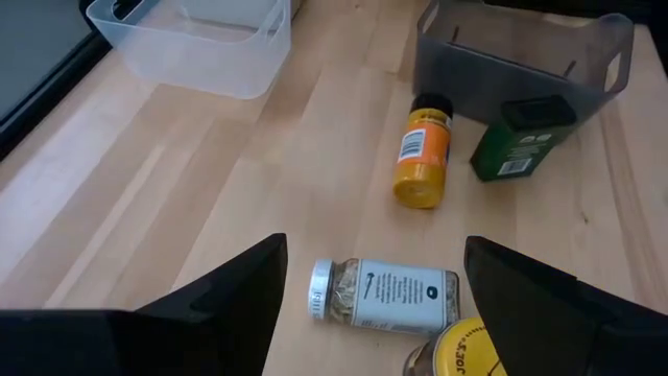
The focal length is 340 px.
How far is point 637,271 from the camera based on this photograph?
11.60 inches

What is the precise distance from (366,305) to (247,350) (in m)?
0.174

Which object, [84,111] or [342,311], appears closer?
[342,311]

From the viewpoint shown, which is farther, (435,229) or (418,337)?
(435,229)

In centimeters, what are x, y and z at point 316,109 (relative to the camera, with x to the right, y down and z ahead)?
(-2.4, -9.7, 40.1)

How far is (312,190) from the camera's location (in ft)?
1.117

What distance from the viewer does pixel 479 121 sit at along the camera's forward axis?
389 millimetres

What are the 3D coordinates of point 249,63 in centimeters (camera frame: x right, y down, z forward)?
(-9.4, -13.9, 36.5)

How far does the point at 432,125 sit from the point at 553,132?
0.335 feet

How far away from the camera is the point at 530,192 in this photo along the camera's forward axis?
337mm

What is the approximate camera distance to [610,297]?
0.215 ft

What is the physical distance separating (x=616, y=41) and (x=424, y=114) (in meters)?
0.232

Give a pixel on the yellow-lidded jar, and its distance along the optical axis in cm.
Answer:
[467,350], 16.1 cm

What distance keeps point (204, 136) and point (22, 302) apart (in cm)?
21.7

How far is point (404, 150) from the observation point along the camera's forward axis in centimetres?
31.7

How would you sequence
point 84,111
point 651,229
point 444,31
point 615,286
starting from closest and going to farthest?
point 615,286 < point 651,229 < point 84,111 < point 444,31

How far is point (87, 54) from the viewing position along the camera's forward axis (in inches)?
17.24

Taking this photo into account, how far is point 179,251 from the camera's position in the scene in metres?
0.307
